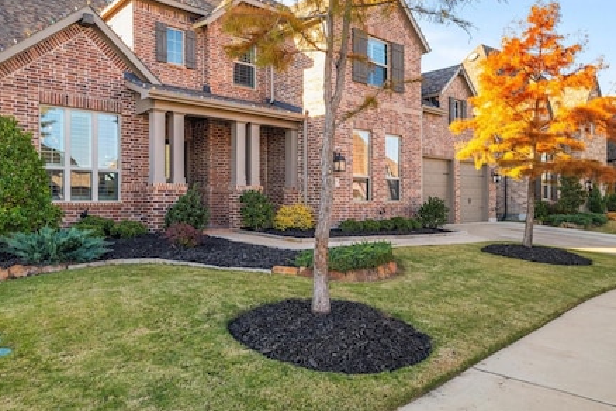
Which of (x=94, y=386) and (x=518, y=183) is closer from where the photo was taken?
(x=94, y=386)

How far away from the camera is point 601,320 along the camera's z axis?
5630 mm

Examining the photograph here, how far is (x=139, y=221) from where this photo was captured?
10082mm

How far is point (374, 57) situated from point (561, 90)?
6.11 meters

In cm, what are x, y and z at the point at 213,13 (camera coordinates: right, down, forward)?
(-274, -550, 1229)

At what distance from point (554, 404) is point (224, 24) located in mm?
4622

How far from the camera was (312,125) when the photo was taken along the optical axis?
12.9 m

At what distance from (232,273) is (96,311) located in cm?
223

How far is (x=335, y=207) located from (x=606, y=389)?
32.0 feet

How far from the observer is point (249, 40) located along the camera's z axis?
4.70m

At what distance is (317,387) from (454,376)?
1.26 meters

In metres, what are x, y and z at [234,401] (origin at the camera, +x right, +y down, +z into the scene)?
(-0.52, 1.35, 3.01)

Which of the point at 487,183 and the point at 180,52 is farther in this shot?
the point at 487,183

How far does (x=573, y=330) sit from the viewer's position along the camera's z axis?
5183 mm

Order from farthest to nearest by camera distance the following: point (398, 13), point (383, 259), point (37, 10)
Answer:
point (398, 13)
point (37, 10)
point (383, 259)

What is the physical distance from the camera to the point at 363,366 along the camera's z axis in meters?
3.68

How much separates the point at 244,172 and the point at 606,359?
9155 millimetres

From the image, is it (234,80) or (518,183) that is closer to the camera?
(234,80)

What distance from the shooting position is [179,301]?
4.93 meters

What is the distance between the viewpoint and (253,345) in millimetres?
3979

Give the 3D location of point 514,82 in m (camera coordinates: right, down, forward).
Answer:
(4.50, -2.71, 9.80)

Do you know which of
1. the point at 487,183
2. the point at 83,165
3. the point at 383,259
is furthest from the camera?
the point at 487,183

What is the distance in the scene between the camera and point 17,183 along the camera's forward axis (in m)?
6.73
